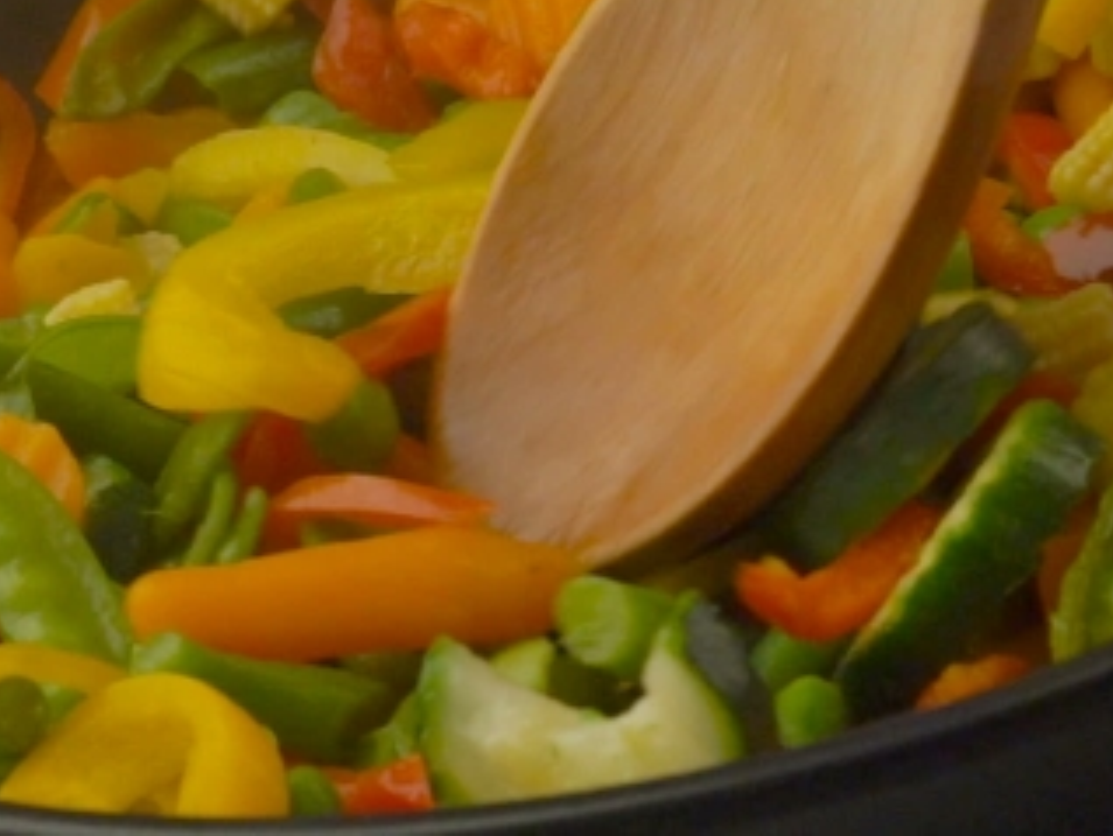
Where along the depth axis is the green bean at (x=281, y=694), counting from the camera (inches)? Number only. 19.1
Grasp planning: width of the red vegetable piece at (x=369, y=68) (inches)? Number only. 0.6
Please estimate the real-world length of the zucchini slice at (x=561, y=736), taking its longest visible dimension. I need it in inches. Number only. 1.5
